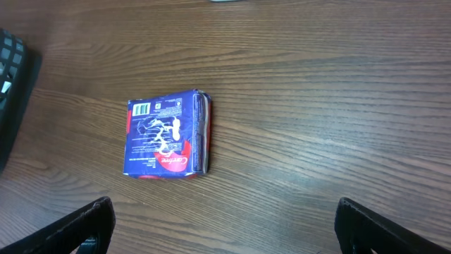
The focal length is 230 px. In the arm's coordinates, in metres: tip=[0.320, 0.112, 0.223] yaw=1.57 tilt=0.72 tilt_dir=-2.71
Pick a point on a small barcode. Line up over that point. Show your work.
Small barcode: pixel (141, 109)
Spot straight below the gripper: (282, 186)
Error right in the picture ≈ -0.197 m
Error up in the picture ≈ 0.111 m
Picture right, in the arm's axes = (cos(yaw), sin(yaw)) = (cos(1.57), sin(1.57)) = (0.001, 1.000)
Picture up, in the arm's axes = (-sin(yaw), cos(yaw)) = (-1.000, 0.001)
Move = error right × picture right + error up × picture up = -0.197 × (0.001, 1.000) + 0.111 × (-1.000, 0.001) = (-0.111, -0.197) m
Goal = tip + move = (0.320, 0.112) + (-0.111, -0.197) = (0.209, -0.085) m
Length of the move = √((-0.111)² + (-0.197)²) = 0.226 m
Lined up before moving (within 0.02 m)? 0.226 ≥ 0.02, so no
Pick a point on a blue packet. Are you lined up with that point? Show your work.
Blue packet: pixel (168, 118)
Spot straight below the gripper: (282, 186)
Error right in the picture ≈ -0.148 m
Error up in the picture ≈ 0.091 m
Picture right, in the arm's axes = (cos(yaw), sin(yaw)) = (cos(1.57), sin(1.57)) = (0.001, 1.000)
Picture up, in the arm's axes = (-sin(yaw), cos(yaw)) = (-1.000, 0.001)
Move = error right × picture right + error up × picture up = -0.148 × (0.001, 1.000) + 0.091 × (-1.000, 0.001) = (-0.091, -0.148) m
Goal = tip + move = (0.320, 0.112) + (-0.091, -0.148) = (0.229, -0.036) m
Length of the move = √((-0.091)² + (-0.148)²) = 0.174 m
Lined up (within 0.02 m)? 0.174 ≥ 0.02, so no
